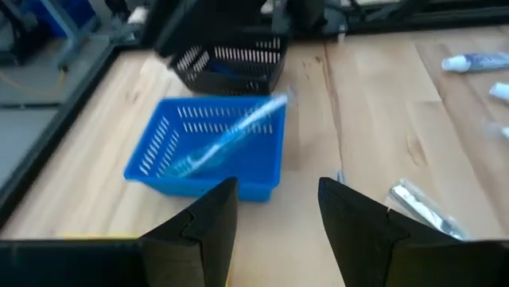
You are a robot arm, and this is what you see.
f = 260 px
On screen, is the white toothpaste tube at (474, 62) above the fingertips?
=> yes
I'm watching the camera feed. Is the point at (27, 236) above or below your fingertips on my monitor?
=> below
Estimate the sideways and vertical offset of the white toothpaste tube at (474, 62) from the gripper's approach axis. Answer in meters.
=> right: 0.283 m; up: 0.043 m
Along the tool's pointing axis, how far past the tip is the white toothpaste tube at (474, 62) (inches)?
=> 10.5 in
